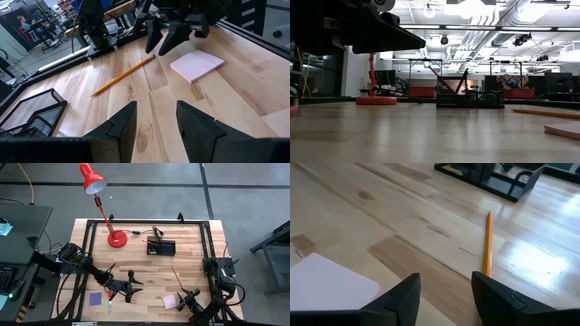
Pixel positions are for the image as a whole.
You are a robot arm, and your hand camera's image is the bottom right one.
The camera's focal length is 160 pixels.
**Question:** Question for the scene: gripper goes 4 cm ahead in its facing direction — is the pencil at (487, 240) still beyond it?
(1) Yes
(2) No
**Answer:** (1) Yes

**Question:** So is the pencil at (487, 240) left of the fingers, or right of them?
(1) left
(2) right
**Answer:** (2) right

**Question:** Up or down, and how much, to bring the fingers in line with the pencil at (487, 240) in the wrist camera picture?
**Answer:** up: 0.1 cm

